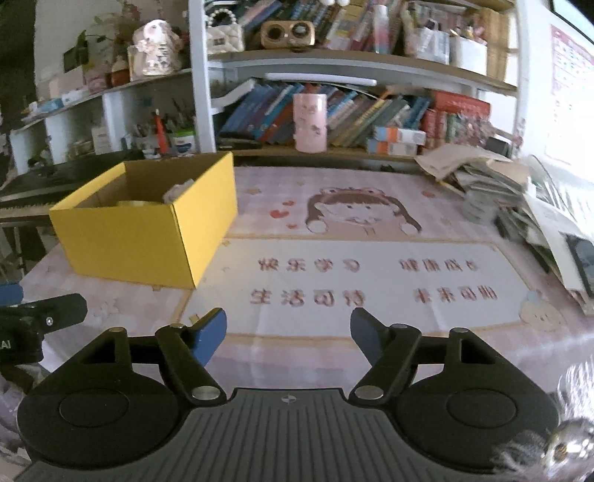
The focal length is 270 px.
Q: Looking at this photo, what's the depth of pixel (96, 284)?
(1) 55.4 centimeters
(2) 33.6 centimeters
A: (2) 33.6 centimeters
Q: Is pixel (274, 116) at a shallower depth than pixel (160, 114)?
(1) Yes
(2) No
A: (1) Yes
Q: Which sits in front relative to the camera, pixel (344, 138) or pixel (153, 168)?
(1) pixel (344, 138)
(2) pixel (153, 168)
A: (2) pixel (153, 168)
Q: More than 30 centimeters between the camera and pixel (375, 26)?
(1) No
(2) Yes
A: (2) Yes
Q: Kindly provide the distance between pixel (274, 116) and pixel (96, 284).
(1) 64.6 centimeters
(2) 39.0 centimeters
A: (1) 64.6 centimeters
Q: 110 centimeters: is pixel (352, 182) farther than that from the camera?
(1) Yes
(2) No
A: (2) No
